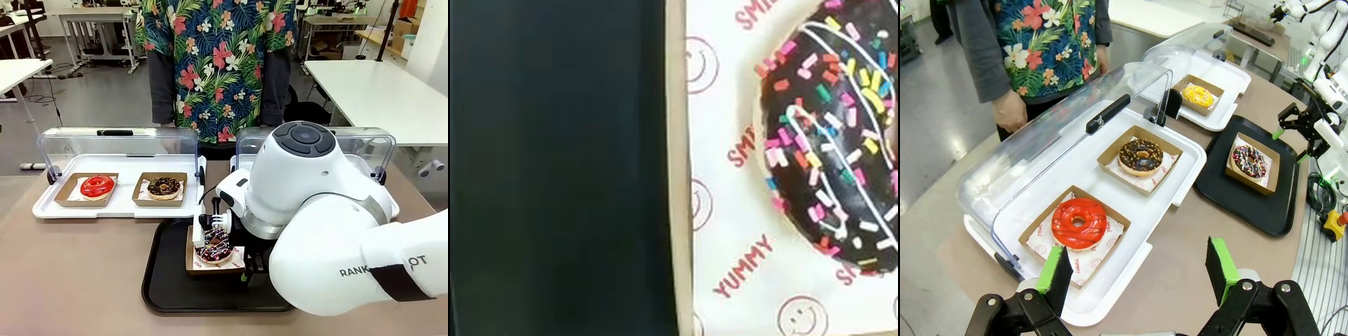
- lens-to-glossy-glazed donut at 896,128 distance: 194 millimeters
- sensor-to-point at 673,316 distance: 205 millimeters
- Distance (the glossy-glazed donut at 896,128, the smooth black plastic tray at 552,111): 108 millimeters
